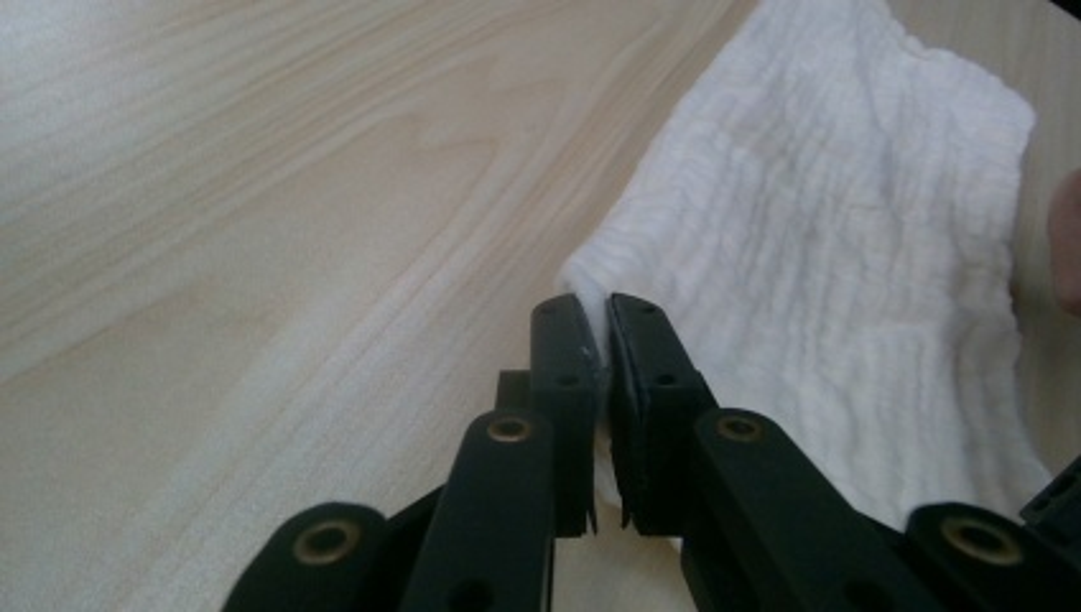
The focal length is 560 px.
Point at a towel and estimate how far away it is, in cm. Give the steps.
Location: (809, 223)
Opposite edges: (665, 123), (1015, 356)
Span in pixels = sqrt((1015 - 665)**2 + (356 - 123)**2) = 420 px
True span ~ 13.0 cm
Distance = focal length * true span / span in pixels = 560 * 13.0 / 420 = 17.3 cm
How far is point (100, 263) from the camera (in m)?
0.114
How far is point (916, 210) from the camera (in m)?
0.194
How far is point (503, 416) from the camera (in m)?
0.074
